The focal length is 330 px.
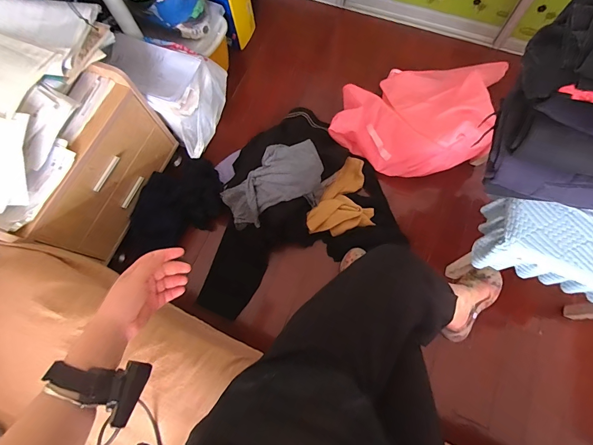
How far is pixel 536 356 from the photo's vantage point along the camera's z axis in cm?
107.9

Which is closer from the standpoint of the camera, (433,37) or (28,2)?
(28,2)

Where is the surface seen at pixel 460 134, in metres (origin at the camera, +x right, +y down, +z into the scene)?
(0.539, -0.292, 1.063)

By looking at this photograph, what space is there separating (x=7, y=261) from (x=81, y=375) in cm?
52.7

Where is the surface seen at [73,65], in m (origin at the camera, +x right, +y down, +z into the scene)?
(-0.549, -0.388, 0.789)

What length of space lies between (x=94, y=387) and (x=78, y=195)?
65.4 centimetres

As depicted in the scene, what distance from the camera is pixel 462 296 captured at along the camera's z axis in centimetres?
81.2

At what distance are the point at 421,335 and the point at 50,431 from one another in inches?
19.74

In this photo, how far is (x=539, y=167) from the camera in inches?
25.06

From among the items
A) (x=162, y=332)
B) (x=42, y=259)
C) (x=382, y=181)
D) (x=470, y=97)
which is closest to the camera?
(x=162, y=332)

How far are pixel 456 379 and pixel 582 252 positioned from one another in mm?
571

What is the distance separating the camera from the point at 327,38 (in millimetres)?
1514

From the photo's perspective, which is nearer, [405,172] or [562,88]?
[562,88]

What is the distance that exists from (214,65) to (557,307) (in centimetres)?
138.4

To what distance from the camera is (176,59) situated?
105.7cm

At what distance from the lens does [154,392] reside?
62.3 cm

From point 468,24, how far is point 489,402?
1.461 metres

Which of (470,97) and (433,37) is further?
(433,37)

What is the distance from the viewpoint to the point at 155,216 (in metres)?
1.186

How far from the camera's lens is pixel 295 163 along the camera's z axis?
99.7cm

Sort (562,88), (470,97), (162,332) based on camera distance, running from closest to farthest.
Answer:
1. (562,88)
2. (162,332)
3. (470,97)

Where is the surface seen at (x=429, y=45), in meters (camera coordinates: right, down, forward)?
(0.631, -0.846, 1.501)

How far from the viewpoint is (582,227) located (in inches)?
28.09
